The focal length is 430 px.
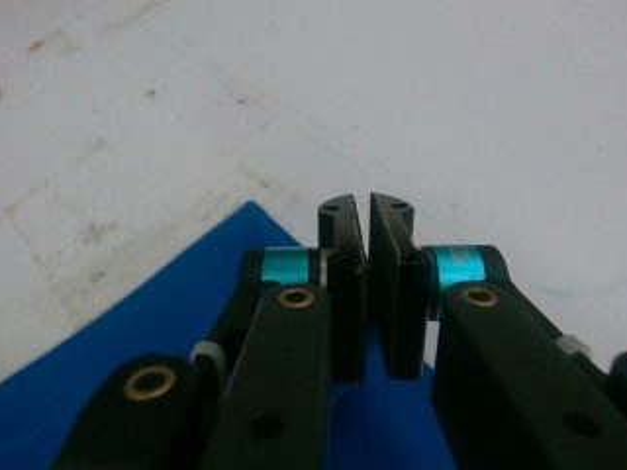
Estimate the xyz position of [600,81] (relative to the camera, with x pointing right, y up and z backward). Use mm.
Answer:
(152, 82, -222)

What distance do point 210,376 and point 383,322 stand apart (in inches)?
1.74

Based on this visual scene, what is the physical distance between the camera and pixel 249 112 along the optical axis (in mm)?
270

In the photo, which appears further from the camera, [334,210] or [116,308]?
[116,308]

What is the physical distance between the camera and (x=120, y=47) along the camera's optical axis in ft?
1.140

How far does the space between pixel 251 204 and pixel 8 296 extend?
0.143 meters

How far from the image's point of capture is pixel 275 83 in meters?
0.280

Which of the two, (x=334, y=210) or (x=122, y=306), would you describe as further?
(x=122, y=306)

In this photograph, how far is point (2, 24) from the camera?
0.423m

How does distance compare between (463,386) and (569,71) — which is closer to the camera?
(463,386)

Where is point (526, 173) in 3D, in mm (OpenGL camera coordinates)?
(102, 30, -203)

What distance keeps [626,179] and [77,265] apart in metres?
0.278

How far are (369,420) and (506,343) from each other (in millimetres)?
105

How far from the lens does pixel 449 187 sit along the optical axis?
208mm

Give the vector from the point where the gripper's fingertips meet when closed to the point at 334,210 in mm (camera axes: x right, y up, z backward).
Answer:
(-5, 13, -6)

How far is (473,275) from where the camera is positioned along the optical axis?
8.6cm

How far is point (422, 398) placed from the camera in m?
0.153

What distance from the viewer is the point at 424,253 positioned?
87mm

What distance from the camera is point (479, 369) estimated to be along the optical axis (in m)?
0.061

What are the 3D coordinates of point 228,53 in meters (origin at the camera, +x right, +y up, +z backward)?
(-0.062, 0.132, -0.310)

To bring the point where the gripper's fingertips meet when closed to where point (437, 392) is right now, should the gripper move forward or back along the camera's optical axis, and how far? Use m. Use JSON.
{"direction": "back", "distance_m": 0.034}

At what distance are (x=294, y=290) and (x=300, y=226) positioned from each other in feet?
0.459

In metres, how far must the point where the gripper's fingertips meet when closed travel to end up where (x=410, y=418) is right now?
0.075

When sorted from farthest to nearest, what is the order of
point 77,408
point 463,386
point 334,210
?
1. point 77,408
2. point 334,210
3. point 463,386

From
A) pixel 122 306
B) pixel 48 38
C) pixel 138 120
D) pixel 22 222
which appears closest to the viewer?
pixel 122 306

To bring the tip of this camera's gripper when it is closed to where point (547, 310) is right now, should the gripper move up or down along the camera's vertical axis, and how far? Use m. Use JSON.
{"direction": "down", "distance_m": 0.024}

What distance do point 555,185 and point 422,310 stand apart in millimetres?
147
